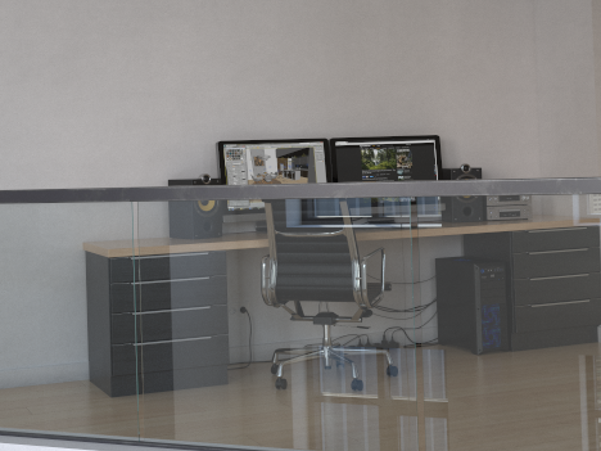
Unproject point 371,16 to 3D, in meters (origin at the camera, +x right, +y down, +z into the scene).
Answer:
(0.44, -1.28, 6.92)

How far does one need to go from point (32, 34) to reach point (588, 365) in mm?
3823

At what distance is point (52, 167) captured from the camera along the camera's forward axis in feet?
20.4

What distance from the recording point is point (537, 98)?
741 centimetres

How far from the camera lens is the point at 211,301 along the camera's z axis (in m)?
3.91

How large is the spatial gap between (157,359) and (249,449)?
1.46 feet

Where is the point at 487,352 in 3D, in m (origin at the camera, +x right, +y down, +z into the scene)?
(0.58, 0.39, 3.56)

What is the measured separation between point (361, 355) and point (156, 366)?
0.76 m

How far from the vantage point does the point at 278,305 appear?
150 inches

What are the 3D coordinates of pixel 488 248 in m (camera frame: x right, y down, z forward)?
(0.58, 0.07, 3.54)

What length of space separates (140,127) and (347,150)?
1246 millimetres

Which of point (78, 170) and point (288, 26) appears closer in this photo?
point (78, 170)

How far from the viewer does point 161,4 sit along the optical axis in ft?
21.0

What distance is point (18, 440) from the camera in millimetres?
4181

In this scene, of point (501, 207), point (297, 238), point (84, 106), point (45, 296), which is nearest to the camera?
point (501, 207)

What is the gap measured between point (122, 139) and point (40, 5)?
0.86m

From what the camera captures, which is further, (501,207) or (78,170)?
(78,170)

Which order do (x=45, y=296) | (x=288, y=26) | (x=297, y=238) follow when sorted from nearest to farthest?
(x=297, y=238)
(x=45, y=296)
(x=288, y=26)

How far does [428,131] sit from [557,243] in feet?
12.2

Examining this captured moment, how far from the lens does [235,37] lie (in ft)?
21.6

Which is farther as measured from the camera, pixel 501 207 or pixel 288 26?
pixel 288 26

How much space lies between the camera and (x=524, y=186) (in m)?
3.46

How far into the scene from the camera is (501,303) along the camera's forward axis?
3.54m
